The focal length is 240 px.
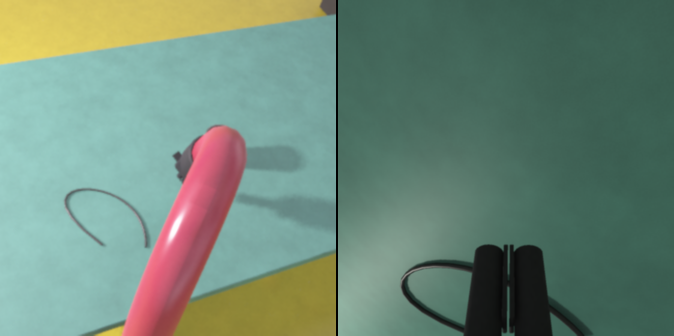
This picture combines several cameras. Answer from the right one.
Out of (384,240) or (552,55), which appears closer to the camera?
(552,55)

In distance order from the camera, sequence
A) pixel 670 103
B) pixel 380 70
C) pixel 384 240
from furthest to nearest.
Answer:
pixel 384 240 → pixel 380 70 → pixel 670 103

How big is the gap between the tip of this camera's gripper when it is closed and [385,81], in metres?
0.144

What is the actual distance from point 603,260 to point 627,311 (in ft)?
0.158

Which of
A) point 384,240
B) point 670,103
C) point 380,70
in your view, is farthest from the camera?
point 384,240

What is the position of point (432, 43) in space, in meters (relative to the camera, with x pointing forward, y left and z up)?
(0.142, 0.044, 0.074)

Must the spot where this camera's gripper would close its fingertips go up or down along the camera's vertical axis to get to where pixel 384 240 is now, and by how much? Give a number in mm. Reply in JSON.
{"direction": "down", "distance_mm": 41}

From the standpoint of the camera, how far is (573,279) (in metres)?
0.181

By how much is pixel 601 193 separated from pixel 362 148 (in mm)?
195

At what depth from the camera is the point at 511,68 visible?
13.2 centimetres

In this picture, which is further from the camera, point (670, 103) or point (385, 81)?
point (385, 81)

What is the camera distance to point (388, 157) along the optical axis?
0.655 feet

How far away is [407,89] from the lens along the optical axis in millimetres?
163

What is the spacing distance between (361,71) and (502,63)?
11.0 cm

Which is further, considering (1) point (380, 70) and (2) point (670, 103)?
(1) point (380, 70)

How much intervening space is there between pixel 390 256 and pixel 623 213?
24.6 centimetres

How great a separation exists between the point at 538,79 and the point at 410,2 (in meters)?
0.087

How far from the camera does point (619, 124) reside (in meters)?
0.124

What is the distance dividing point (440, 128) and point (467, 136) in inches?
0.84

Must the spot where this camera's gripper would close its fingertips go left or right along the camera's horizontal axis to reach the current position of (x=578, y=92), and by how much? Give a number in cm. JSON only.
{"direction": "right", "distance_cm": 3.7}

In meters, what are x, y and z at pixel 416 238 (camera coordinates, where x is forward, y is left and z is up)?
(0.234, 0.088, -0.069)

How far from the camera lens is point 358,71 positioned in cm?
17.2

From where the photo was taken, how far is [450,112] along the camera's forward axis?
15.8 centimetres

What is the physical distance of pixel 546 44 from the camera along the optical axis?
121 mm

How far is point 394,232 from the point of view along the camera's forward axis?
0.244 metres

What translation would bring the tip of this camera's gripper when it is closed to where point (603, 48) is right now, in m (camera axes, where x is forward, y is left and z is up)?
(0.010, -0.045, 0.093)

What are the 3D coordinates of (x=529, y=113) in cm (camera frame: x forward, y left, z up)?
(13.9, -1.4, 3.2)
